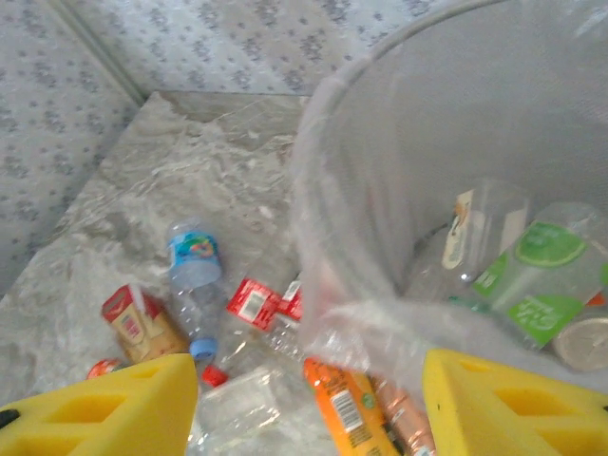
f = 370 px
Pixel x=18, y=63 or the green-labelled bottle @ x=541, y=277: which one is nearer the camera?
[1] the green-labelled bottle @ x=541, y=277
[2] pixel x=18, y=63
1
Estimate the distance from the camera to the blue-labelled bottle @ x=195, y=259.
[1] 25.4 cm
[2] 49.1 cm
2
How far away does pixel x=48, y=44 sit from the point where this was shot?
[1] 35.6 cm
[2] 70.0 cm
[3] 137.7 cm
2
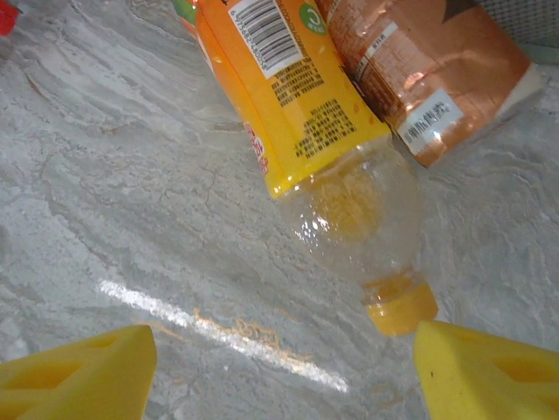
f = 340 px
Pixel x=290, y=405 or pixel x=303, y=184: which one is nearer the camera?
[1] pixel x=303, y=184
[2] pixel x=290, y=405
1
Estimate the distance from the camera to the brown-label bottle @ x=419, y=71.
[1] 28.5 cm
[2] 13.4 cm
2
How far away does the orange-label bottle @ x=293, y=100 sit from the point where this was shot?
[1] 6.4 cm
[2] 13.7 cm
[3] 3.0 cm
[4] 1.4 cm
2
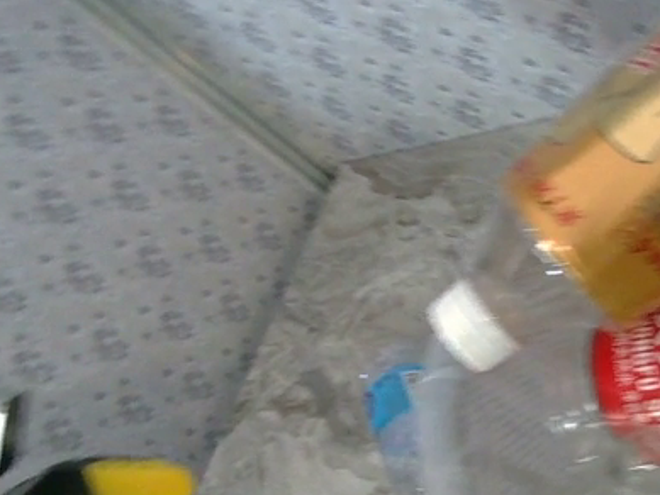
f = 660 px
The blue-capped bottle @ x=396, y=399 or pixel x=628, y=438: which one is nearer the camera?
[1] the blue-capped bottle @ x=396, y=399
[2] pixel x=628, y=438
2
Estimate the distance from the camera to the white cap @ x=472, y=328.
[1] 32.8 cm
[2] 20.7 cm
2
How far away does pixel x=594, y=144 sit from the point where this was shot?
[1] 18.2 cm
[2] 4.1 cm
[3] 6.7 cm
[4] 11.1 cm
1
